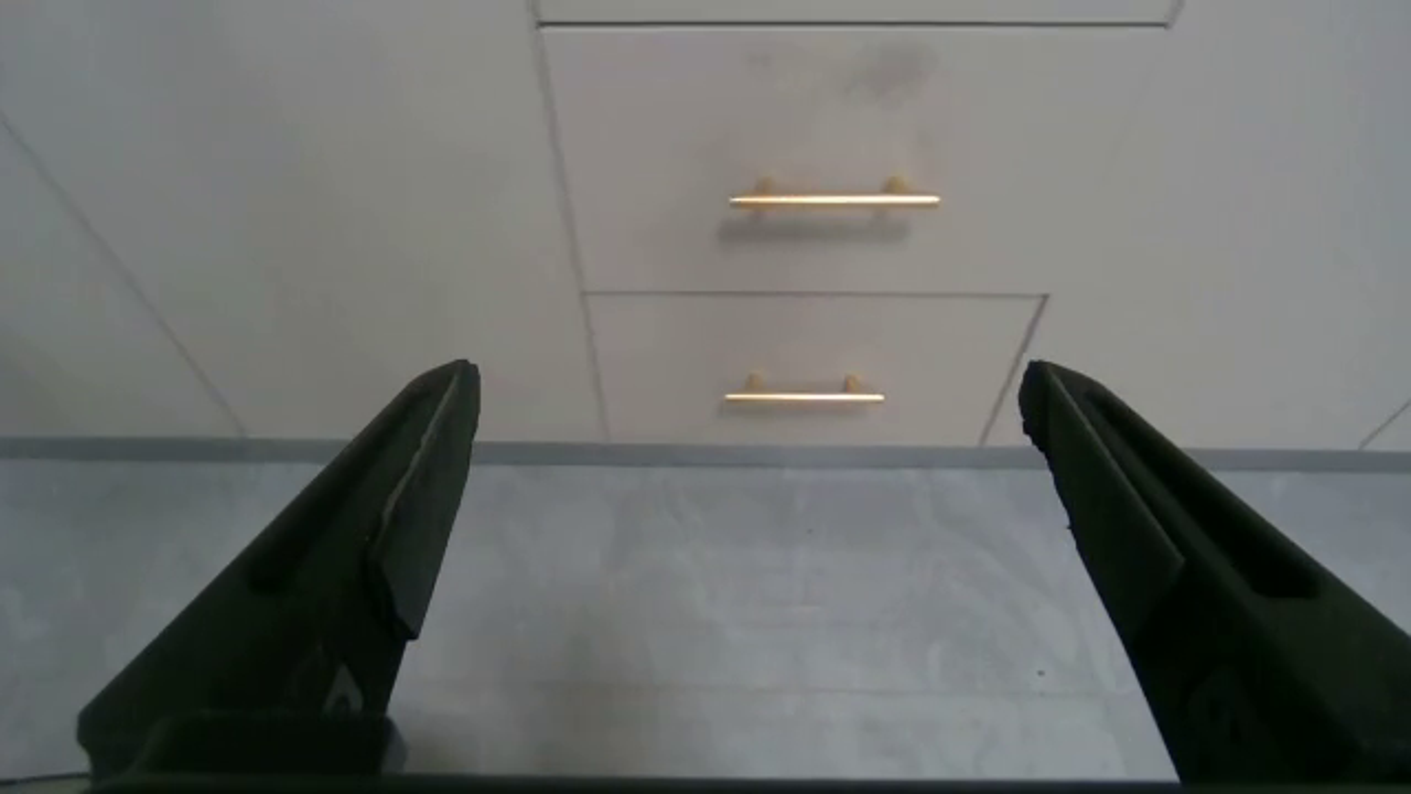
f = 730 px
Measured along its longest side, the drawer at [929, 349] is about 39 cm.
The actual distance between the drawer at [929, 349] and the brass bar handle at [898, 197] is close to 18 cm.
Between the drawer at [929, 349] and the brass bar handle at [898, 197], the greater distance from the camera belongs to the drawer.
